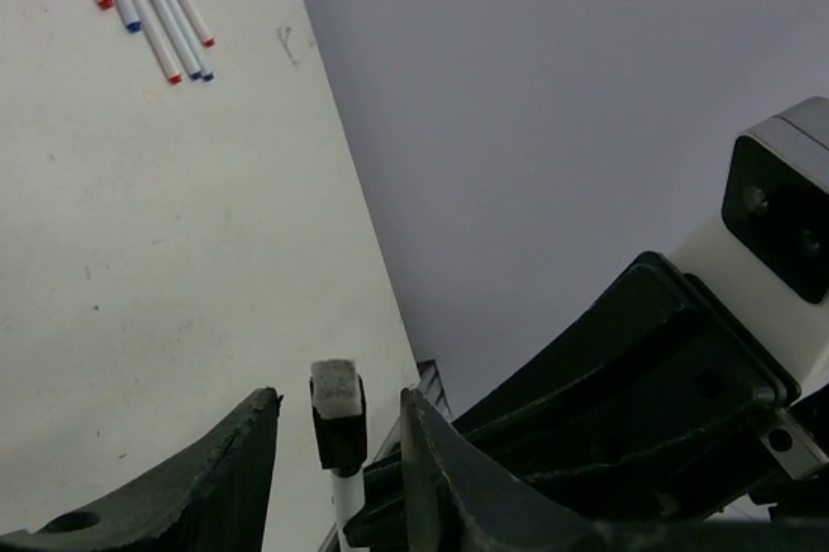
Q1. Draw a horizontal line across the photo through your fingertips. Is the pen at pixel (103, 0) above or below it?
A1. In the photo, the pen at pixel (103, 0) is above the fingertips.

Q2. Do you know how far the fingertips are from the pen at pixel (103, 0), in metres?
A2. About 0.361 metres from the pen at pixel (103, 0).

